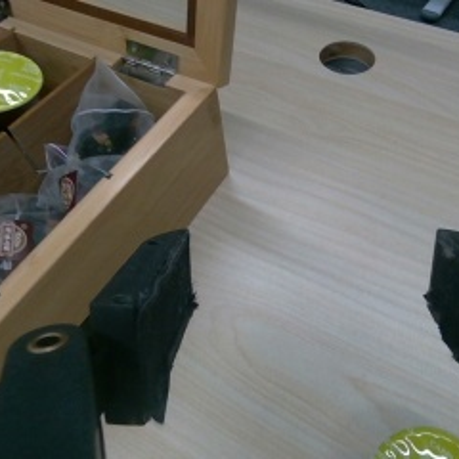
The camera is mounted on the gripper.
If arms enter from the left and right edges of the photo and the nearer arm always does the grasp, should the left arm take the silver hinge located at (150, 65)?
Yes

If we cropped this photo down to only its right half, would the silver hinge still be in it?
No

